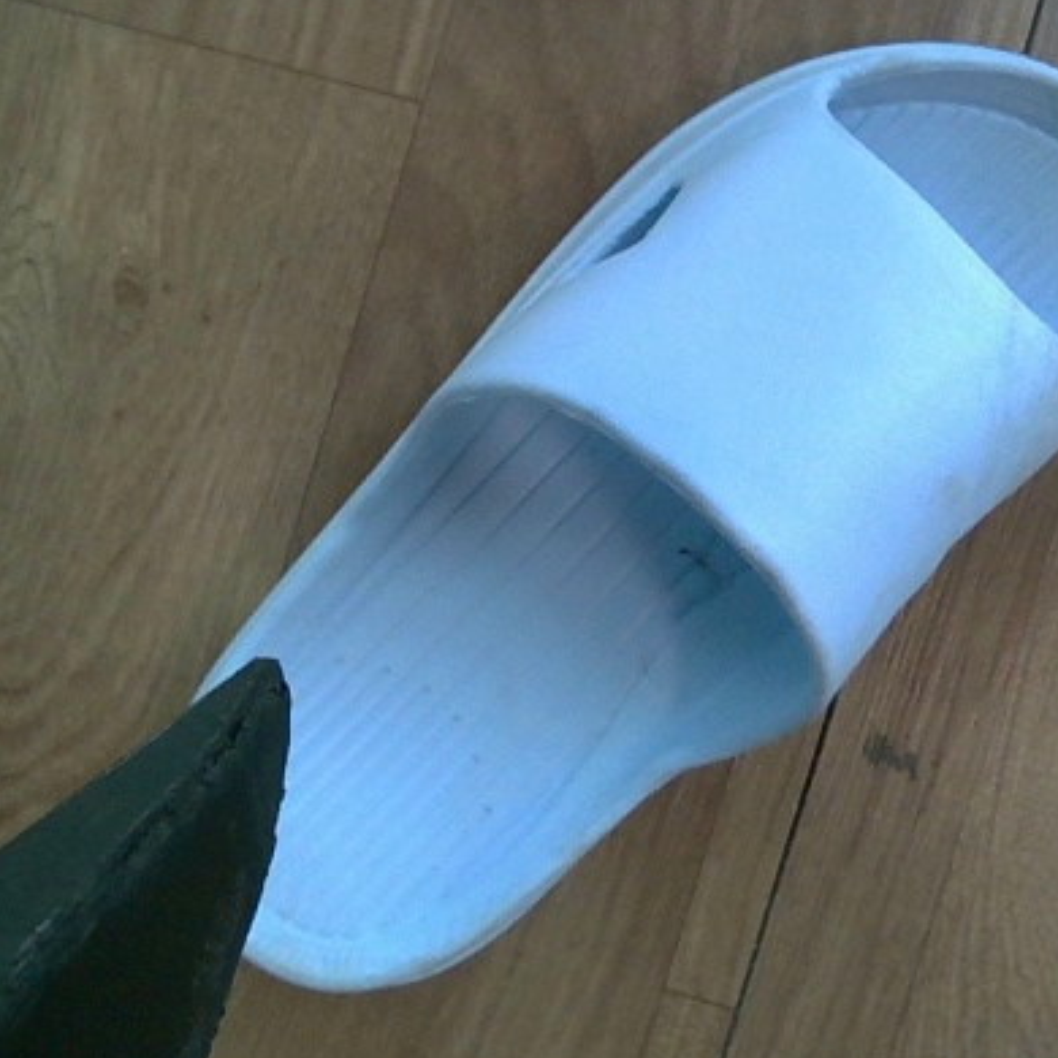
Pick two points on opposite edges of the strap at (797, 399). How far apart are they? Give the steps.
Physical size ≈ 7.8 cm
Edge pixels: (629, 250), (954, 538)
Size in the image = √((954 − 629)² + (538 − 250)²) = 434 px
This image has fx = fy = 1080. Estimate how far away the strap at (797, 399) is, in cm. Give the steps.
Depth = focal length × physical size ÷ size in the image = 1080 × 7.8 ÷ 434 = 19.4 cm
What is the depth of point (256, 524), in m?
0.24
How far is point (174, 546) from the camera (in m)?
0.23
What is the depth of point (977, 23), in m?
0.24
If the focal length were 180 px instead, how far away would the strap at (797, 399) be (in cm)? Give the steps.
Depth = focal length × physical size ÷ size in the image = 180 × 7.8 ÷ 434 = 3.2 cm
